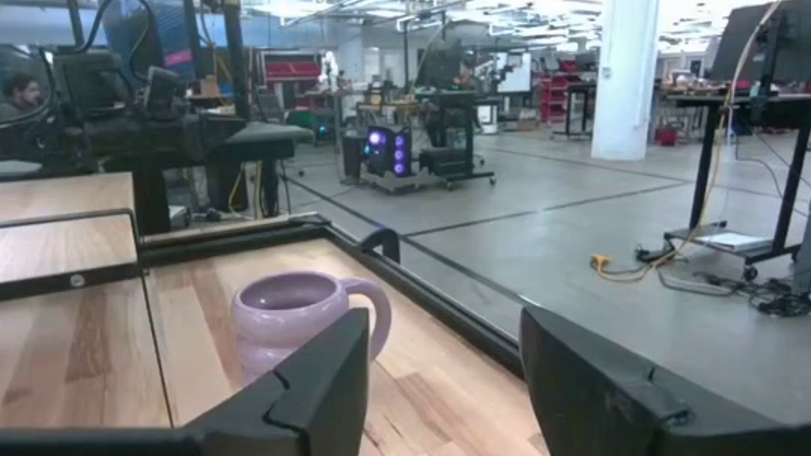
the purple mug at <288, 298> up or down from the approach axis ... Down
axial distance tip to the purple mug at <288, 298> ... 25 centimeters
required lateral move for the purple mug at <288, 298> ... Left
